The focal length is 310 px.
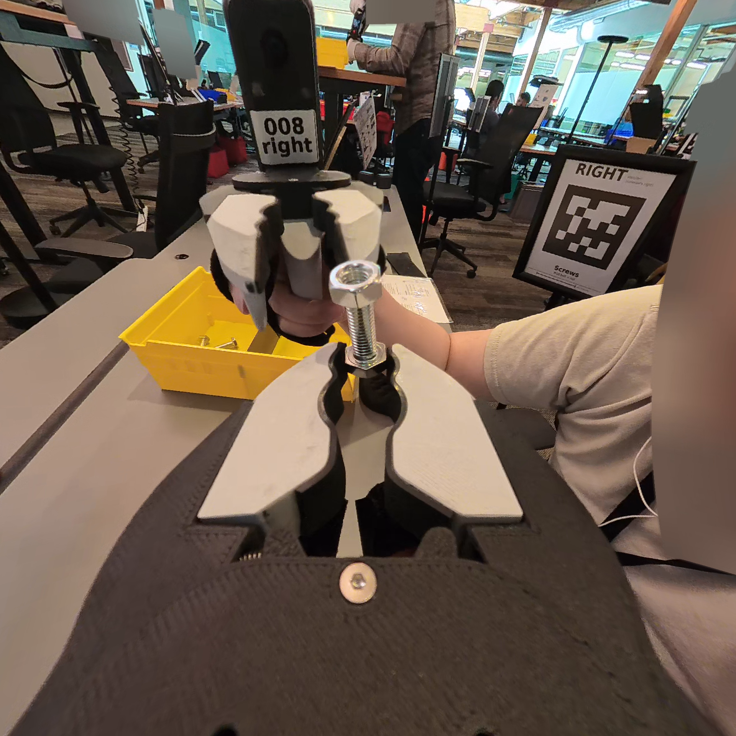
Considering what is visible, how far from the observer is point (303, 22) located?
15.7cm

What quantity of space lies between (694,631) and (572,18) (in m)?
7.877

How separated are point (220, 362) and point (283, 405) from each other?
0.345 m

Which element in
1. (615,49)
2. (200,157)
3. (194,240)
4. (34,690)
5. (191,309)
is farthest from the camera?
(615,49)

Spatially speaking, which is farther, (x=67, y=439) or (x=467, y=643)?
(x=67, y=439)

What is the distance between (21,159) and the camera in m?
1.893

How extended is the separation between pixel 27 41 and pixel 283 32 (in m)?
2.560

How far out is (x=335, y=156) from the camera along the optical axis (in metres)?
2.163

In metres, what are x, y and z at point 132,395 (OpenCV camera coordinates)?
(-0.338, 0.039, 0.443)

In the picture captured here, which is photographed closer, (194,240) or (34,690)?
(34,690)

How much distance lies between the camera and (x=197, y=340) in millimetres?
535

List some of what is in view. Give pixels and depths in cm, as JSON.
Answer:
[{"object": "yellow bin", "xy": [207, 370], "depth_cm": 40.7}, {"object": "silver bolt", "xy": [360, 332], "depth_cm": 11.3}, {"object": "hex nut", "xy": [354, 280], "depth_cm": 10.3}, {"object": "grey table", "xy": [99, 458], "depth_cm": 36.8}, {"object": "paper sheet", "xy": [416, 296], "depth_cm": 74.8}]

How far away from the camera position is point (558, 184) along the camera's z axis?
70.2 centimetres

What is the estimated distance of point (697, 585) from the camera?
0.250 metres

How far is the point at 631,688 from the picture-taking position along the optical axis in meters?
0.042

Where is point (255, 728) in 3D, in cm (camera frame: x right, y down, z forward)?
(-1.4, 4.3, 3.7)

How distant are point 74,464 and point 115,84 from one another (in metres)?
4.693

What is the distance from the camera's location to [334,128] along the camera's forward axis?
1.601 metres
